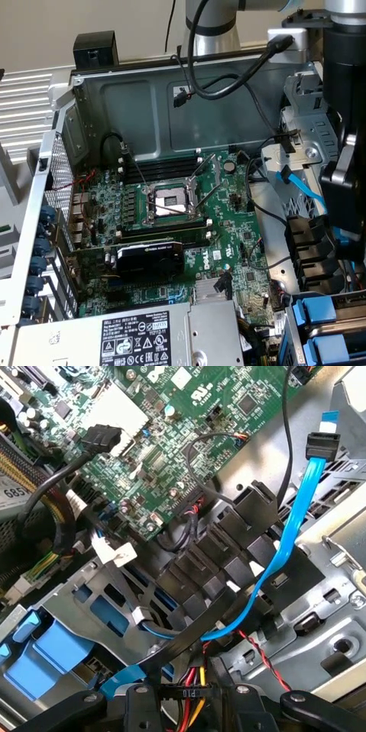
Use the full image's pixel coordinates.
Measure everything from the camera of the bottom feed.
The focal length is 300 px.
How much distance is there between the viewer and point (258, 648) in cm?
17.2

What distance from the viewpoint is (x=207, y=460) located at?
26.3 centimetres

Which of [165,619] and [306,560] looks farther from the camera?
[165,619]

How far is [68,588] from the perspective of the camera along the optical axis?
185 mm

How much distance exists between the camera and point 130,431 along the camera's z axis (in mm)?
253

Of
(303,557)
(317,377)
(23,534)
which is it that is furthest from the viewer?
(317,377)

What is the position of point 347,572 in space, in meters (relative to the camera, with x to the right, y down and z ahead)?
(0.104, 0.015, 0.195)

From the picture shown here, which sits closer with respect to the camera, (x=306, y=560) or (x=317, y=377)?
(x=306, y=560)

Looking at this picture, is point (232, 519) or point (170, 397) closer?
point (232, 519)

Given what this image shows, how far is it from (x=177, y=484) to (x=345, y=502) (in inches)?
5.33

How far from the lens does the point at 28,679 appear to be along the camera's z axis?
0.173m

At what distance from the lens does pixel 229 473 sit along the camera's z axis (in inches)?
10.97

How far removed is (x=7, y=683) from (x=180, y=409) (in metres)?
0.241

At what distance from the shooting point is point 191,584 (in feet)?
0.704

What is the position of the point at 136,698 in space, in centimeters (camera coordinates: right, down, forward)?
(-1.4, 4.6, 9.1)

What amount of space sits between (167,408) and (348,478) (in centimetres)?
14.8

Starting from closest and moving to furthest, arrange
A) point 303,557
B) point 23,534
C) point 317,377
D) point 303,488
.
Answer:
1. point 303,488
2. point 303,557
3. point 23,534
4. point 317,377

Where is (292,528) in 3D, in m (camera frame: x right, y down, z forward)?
(0.056, -0.011, 0.158)

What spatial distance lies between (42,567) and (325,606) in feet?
0.664

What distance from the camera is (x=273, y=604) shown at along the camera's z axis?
0.206m

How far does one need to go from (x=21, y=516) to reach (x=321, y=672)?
0.207m

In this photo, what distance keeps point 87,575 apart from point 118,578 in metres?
0.024

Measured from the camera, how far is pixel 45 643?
165mm
